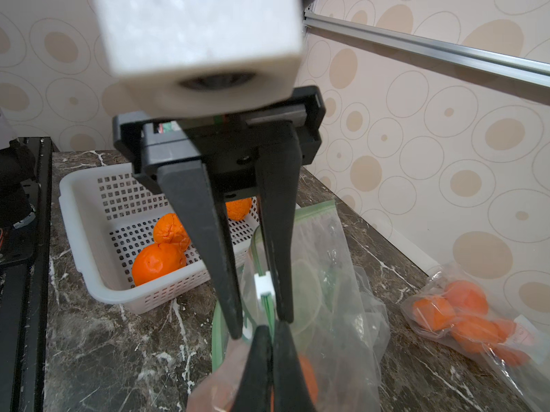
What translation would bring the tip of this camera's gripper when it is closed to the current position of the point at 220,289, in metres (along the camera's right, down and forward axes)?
(-0.024, -0.016, 0.007)

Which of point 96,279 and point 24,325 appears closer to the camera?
point 96,279

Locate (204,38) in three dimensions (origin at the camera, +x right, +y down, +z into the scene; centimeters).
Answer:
(-1.3, -2.8, 4.2)

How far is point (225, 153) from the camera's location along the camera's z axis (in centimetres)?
10.5

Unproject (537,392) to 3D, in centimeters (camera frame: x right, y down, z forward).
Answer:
(45.5, 30.3, 40.6)

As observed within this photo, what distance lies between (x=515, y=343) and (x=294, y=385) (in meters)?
0.542

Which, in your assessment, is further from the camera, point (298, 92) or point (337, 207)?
point (337, 207)

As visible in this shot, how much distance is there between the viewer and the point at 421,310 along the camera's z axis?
0.400m

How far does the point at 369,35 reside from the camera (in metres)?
0.609

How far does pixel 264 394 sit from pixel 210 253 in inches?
2.15

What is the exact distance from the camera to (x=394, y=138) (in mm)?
642

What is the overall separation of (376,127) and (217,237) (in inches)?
27.39

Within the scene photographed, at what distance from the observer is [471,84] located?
19.53 inches

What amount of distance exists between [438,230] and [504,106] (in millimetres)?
282

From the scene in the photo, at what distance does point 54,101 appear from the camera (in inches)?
22.30

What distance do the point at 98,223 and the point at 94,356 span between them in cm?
21.0

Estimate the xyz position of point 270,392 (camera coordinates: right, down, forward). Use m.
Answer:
(-0.001, 0.054, 0.072)

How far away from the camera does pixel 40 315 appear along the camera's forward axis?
0.307m

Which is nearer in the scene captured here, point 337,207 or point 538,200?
point 538,200

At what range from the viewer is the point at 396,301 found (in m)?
0.492

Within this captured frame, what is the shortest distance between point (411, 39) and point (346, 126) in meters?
0.260

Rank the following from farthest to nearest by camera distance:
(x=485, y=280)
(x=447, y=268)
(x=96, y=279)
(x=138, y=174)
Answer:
(x=447, y=268) > (x=485, y=280) > (x=96, y=279) > (x=138, y=174)

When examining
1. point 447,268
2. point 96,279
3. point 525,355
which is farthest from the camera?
point 447,268

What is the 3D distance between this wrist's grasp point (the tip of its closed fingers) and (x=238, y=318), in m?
0.019

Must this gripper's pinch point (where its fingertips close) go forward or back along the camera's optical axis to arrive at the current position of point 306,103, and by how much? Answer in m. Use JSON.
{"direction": "forward", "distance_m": 0.024}

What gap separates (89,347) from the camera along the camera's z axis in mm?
295

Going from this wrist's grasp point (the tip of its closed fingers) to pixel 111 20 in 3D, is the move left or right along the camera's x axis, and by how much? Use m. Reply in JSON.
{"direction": "left", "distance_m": 0.026}
